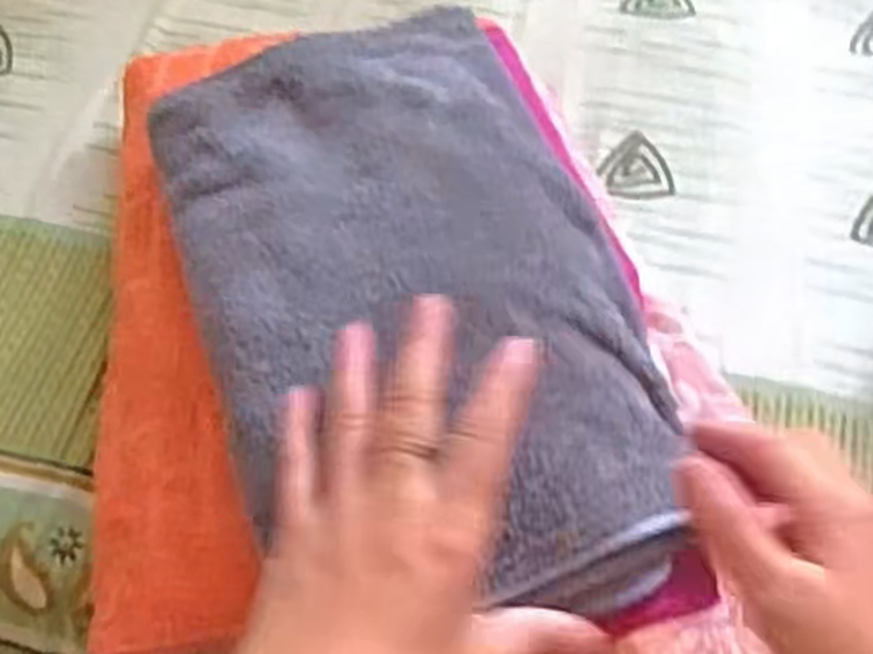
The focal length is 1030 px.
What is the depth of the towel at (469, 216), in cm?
46.5
